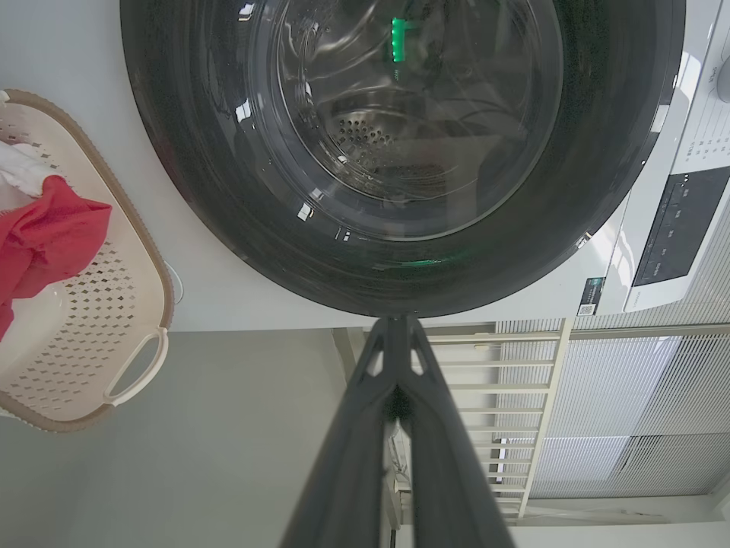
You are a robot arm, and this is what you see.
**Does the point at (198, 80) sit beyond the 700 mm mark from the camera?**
No

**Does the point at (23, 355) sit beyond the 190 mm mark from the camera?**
Yes

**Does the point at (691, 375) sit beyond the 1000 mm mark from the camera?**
Yes

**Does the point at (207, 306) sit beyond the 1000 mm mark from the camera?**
No

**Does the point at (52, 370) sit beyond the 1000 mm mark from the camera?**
No

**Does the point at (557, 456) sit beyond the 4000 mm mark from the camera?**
No

